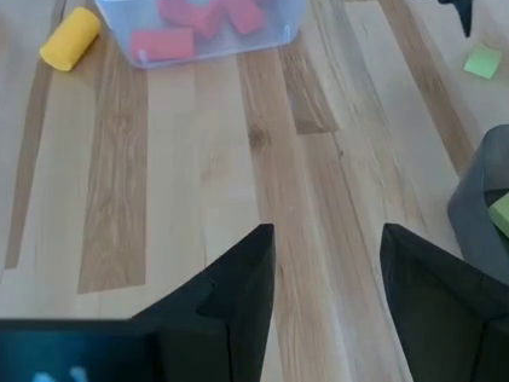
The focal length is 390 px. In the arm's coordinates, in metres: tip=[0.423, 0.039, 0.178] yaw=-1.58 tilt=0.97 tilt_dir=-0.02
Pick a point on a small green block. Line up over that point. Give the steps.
Small green block: pixel (481, 65)
Where the gripper would land: (300, 361)
Gap right in the picture ≈ 0.189 m
Gap up in the picture ≈ 0.277 m
Picture right, in the arm's axes = (cos(yaw), sin(yaw)) = (cos(-1.58), sin(-1.58)) = (-0.009, -1.000)
Picture up, in the arm's axes = (-sin(yaw), cos(yaw)) = (1.000, -0.009)
Move = gap right × picture right + gap up × picture up = 0.189 × (-0.009, -1.000) + 0.277 × (1.000, -0.009) = (0.275, -0.191) m
New position = tip + move = (0.423, 0.039) + (0.275, -0.191) = (0.698, -0.152) m
Distance to move = √(0.275² + (-0.191)²) = 0.335 m
Lined up already (within 0.02 m)? 0.335 ≥ 0.02, so no
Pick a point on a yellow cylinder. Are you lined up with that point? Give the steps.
Yellow cylinder: pixel (62, 51)
Where the gripper would land: (300, 361)
Gap right in the picture ≈ -0.221 m
Gap up in the picture ≈ 0.254 m
Picture right, in the arm's axes = (cos(yaw), sin(yaw)) = (cos(-1.58), sin(-1.58)) = (-0.009, -1.000)
Picture up, in the arm's axes = (-sin(yaw), cos(yaw)) = (1.000, -0.009)
Move = gap right × picture right + gap up × picture up = -0.221 × (-0.009, -1.000) + 0.254 × (1.000, -0.009) = (0.256, 0.219) m
New position = tip + move = (0.423, 0.039) + (0.256, 0.219) = (0.679, 0.258) m
Distance to move = √(0.256² + 0.219²) = 0.337 m
Lined up (within 0.02 m)? 0.337 ≥ 0.02, so no
